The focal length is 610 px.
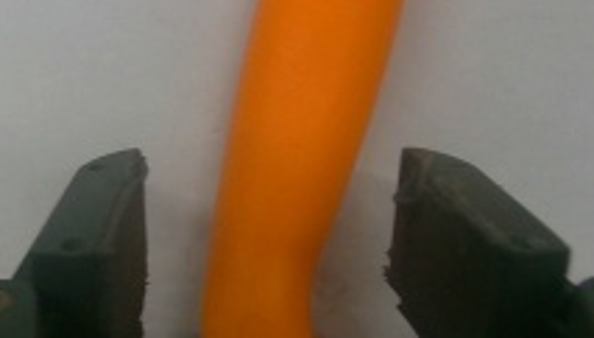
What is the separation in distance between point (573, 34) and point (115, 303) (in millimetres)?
101

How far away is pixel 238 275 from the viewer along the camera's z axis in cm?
10.3

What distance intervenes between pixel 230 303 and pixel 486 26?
0.073m

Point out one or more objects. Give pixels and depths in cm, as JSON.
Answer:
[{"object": "brush", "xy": [305, 216], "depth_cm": 10.5}]

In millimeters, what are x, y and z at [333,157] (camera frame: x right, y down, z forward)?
(6, -2, 105)

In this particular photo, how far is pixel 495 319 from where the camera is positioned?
74 millimetres

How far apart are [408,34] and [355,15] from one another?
0.021m

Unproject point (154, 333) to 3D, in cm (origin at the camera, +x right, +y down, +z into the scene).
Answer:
(-2.8, 3.3, 11.6)

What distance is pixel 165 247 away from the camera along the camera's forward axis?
0.384 feet

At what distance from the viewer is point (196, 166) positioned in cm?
11.9

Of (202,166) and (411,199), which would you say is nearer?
(411,199)

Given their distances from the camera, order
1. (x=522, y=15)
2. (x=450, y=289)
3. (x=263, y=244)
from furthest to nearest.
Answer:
1. (x=522, y=15)
2. (x=263, y=244)
3. (x=450, y=289)

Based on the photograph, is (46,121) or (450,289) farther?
(46,121)

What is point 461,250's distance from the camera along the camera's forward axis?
0.081 meters

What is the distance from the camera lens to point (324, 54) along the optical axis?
105mm

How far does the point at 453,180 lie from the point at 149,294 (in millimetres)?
62

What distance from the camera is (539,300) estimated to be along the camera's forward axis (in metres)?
0.074

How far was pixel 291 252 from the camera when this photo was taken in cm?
10.4
